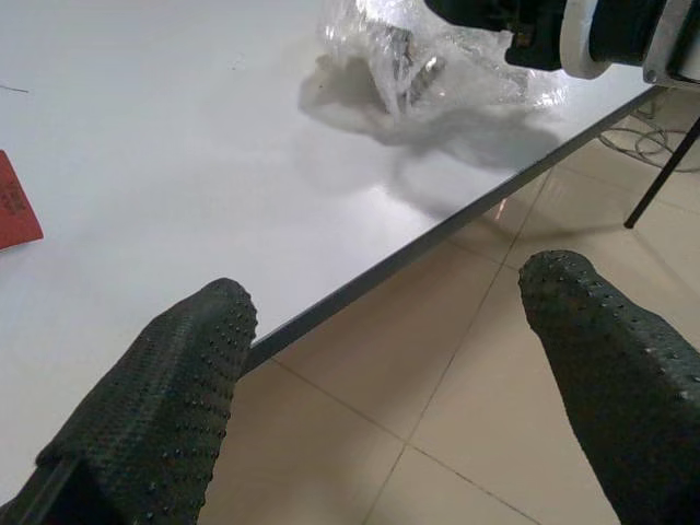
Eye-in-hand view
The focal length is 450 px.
<question>I need to know: is pixel [155, 249] nearer the camera than pixel [417, 72] is? True or false?</question>
<answer>True</answer>
<question>I need to know: is pixel [445, 381] nearer the camera than the wrap near [438, 66] is? True or false?</question>
<answer>False</answer>
<question>I need to know: is pixel [14, 137] nearer the camera than pixel [148, 328] is? True or false?</question>
<answer>False</answer>
<question>I need to know: is pixel [501, 394] nearer the camera than pixel [185, 226] is? True or false?</question>
<answer>False</answer>
<question>How far is pixel [417, 72] to the wrap near [438, 66]?</question>
<answer>The straight-line distance between pixel [417, 72] and the wrap near [438, 66] is 15mm.</answer>
<question>What is the true 3D distance from pixel [155, 249] to pixel [445, 381]?</question>
<answer>The distance from pixel [155, 249] to pixel [445, 381] is 740mm.</answer>
<question>Give me the direct distance from pixel [185, 226] to pixel [14, 137].</question>
<answer>The estimated distance from pixel [14, 137] to pixel [185, 226] is 131mm.</answer>
